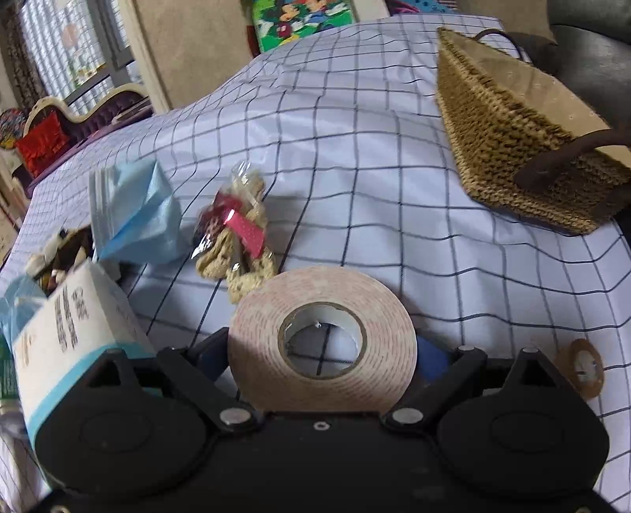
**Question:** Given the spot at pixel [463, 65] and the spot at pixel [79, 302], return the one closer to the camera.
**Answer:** The spot at pixel [79, 302]

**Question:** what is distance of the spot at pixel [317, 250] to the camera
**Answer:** Approx. 21 centimetres

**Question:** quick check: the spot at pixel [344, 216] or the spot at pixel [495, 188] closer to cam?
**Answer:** The spot at pixel [495, 188]

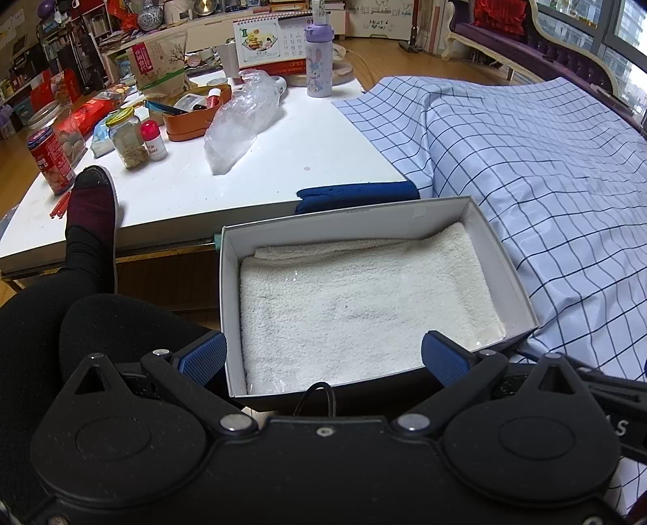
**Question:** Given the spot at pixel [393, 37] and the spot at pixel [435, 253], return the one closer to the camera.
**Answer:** The spot at pixel [435, 253]

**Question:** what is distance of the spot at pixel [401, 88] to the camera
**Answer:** Approx. 57 centimetres

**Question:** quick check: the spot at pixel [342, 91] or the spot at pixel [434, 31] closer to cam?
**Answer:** The spot at pixel [342, 91]

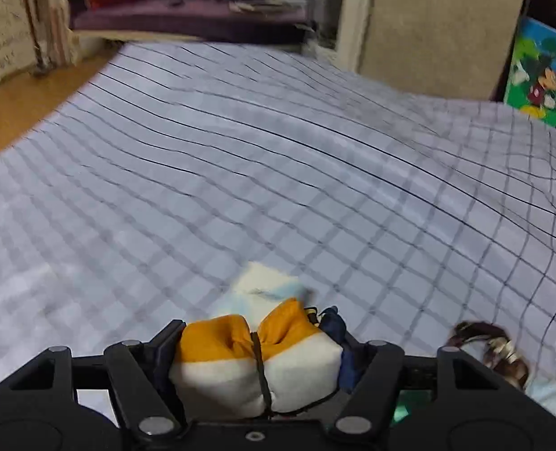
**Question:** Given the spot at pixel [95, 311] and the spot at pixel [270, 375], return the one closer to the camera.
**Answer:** The spot at pixel [270, 375]

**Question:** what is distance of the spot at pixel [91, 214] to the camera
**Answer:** Approx. 37 centimetres

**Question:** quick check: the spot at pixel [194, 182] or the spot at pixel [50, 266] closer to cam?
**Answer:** The spot at pixel [50, 266]

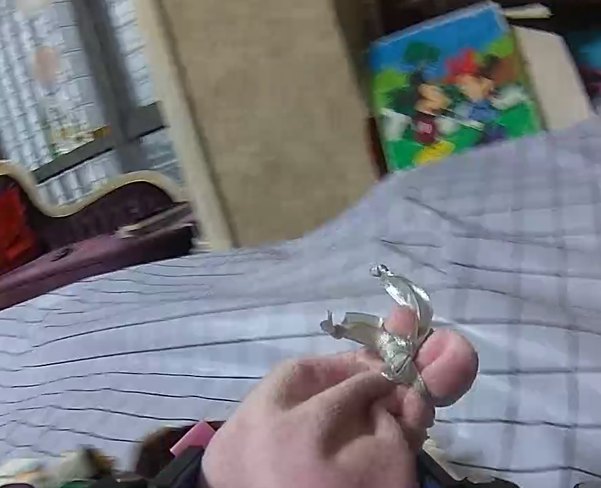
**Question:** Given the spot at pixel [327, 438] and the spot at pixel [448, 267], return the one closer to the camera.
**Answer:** The spot at pixel [327, 438]

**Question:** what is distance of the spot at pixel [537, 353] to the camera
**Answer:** Approx. 30 centimetres

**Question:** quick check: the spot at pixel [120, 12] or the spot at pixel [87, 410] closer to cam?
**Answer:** The spot at pixel [87, 410]

